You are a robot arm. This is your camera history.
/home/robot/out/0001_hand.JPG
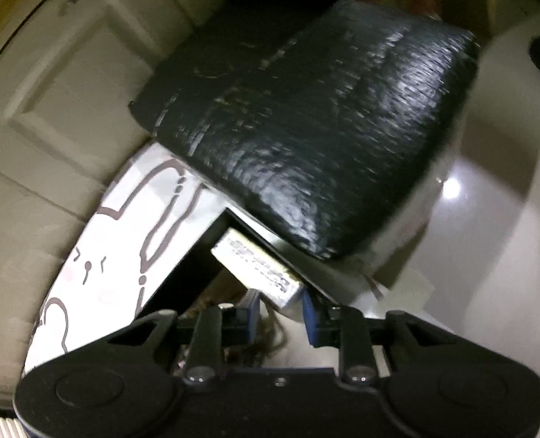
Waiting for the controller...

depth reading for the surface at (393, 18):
18.5 centimeters.
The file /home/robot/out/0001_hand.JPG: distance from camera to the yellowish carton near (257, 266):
17.8 centimeters.
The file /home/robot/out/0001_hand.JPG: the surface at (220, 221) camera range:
20.0 centimeters.
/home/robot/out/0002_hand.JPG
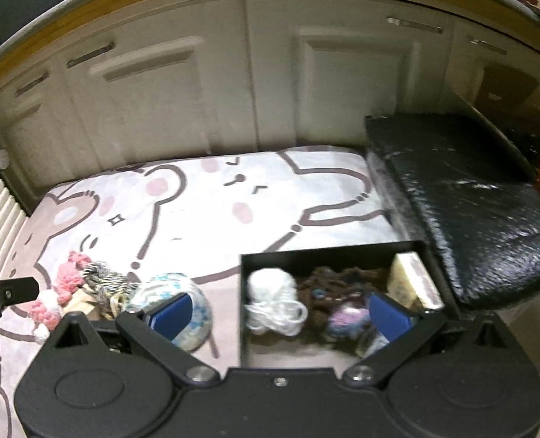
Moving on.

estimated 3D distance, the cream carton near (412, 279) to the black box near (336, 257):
8.2 centimeters.
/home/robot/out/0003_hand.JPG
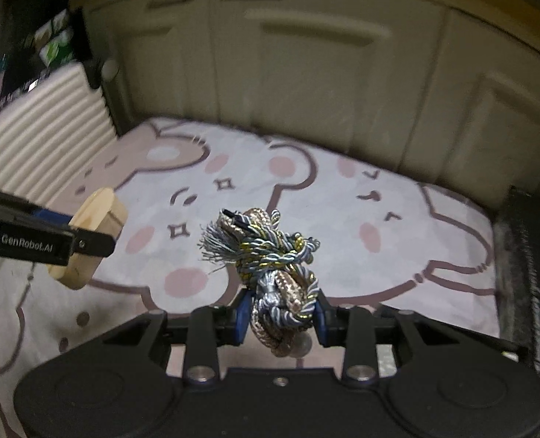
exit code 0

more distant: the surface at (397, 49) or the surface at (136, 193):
The surface at (136, 193).
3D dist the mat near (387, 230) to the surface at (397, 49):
25.4 centimeters.
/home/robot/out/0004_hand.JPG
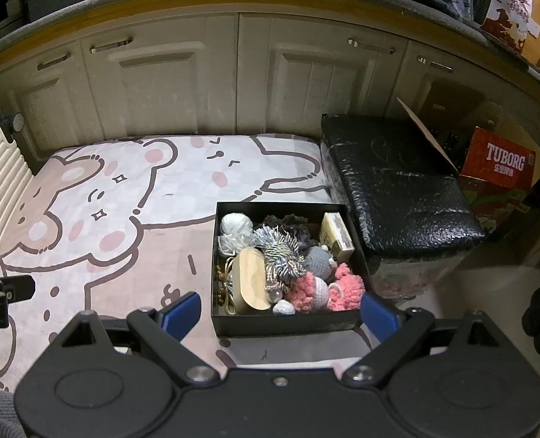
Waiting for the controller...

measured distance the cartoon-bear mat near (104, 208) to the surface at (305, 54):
49.8 centimeters.
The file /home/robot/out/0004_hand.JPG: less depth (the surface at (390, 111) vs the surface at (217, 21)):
The surface at (217, 21).
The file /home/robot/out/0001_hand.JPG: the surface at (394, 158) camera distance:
15.2 centimeters.
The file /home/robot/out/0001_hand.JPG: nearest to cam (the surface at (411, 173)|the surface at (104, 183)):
The surface at (411, 173).
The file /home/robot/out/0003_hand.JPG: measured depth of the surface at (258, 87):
43.3 centimeters.
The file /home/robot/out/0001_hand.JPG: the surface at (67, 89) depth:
26.5 centimeters.
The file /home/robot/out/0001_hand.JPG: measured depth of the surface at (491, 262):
29.8 centimeters.
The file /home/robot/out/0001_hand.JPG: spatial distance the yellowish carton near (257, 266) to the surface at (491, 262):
35.1 centimeters.
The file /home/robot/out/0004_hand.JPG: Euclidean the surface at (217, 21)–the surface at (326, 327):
55.3 centimeters.
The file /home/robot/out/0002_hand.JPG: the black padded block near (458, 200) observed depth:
28.0 centimeters.
